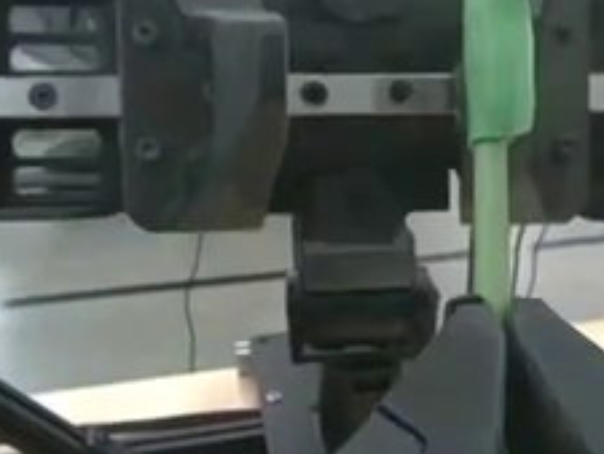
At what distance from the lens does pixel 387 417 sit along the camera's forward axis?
0.242ft

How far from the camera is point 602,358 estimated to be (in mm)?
84

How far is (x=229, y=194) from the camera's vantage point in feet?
0.558

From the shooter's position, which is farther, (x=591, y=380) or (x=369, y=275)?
(x=369, y=275)

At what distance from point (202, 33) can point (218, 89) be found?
32 mm

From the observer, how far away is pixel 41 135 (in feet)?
0.699

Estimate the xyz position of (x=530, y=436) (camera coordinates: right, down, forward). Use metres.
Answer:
(0.023, 0.021, 0.085)

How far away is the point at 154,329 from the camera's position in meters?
2.629

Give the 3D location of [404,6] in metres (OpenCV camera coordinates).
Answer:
(0.025, -0.054, 0.210)

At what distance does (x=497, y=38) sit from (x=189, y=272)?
2.941m

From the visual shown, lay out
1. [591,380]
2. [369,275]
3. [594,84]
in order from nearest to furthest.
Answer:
1. [591,380]
2. [594,84]
3. [369,275]

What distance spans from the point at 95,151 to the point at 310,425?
393 millimetres

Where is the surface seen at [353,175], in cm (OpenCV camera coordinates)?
(1.3, -1.3, 21.5)

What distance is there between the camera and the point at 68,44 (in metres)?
0.212

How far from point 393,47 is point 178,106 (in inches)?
2.20

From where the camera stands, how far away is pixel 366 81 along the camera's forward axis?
19.9 cm

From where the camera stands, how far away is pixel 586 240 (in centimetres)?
303.7

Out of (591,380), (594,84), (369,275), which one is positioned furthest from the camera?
(369,275)

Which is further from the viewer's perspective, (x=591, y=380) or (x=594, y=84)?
(x=594, y=84)

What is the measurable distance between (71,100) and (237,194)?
0.187 feet

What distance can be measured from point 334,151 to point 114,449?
0.365 meters

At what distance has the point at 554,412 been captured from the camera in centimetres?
7.6
